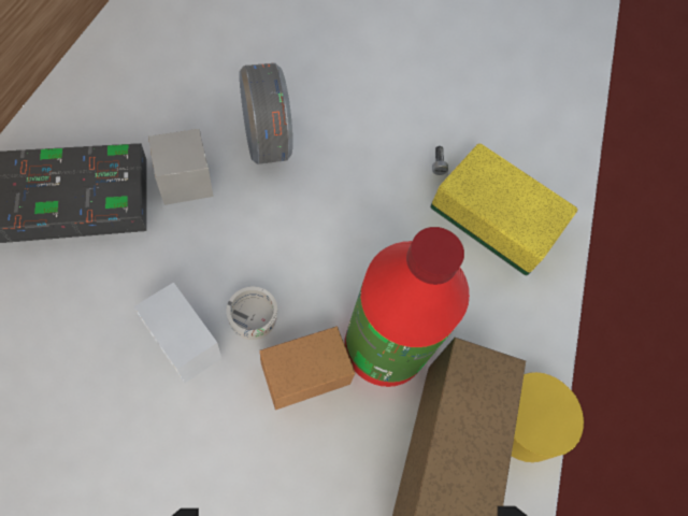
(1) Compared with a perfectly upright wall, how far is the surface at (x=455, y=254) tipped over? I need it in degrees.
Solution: Approx. 90 degrees
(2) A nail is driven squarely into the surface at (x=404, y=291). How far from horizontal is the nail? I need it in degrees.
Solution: Approx. 32 degrees
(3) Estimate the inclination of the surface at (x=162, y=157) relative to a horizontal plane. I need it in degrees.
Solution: Approx. 0 degrees
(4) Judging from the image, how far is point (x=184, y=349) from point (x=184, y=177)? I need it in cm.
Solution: Approx. 15.1 centimetres
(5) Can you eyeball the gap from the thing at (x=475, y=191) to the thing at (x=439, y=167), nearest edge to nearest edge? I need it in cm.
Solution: Approx. 0.8 centimetres
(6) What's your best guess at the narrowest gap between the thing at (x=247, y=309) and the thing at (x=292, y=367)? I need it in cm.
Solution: Approx. 1.8 centimetres
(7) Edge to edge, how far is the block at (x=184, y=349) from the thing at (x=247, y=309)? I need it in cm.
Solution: Approx. 1.8 centimetres
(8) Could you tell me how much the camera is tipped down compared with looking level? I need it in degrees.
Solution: Approx. 62 degrees
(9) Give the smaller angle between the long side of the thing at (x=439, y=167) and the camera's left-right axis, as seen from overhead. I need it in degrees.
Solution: Approx. 88 degrees
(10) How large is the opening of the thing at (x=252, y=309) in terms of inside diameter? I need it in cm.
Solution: Approx. 3.4 centimetres
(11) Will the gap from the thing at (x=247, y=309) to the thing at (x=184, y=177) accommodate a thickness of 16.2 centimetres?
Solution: No
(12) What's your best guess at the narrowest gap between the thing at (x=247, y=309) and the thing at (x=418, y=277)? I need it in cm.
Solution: Approx. 5.6 centimetres
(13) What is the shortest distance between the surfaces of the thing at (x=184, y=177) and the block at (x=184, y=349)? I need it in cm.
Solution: Approx. 9.5 centimetres
